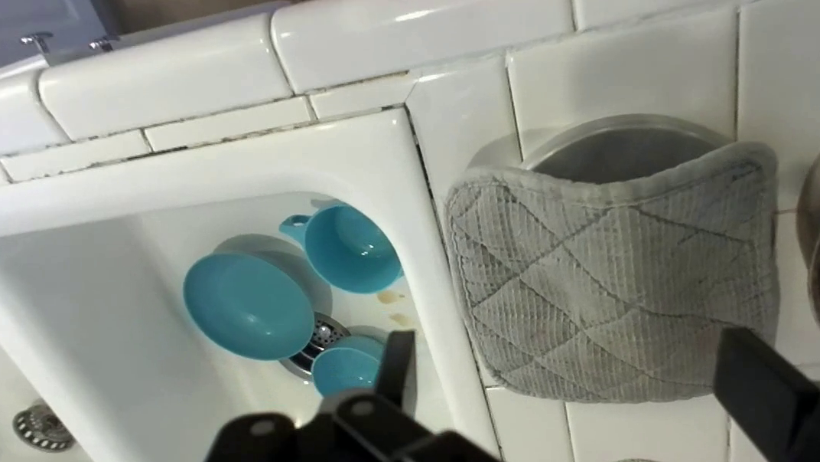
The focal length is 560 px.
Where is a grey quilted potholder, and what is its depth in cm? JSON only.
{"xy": [609, 273], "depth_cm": 26.1}
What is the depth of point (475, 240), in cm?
29.7
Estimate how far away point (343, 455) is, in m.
0.112
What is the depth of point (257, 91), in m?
0.308
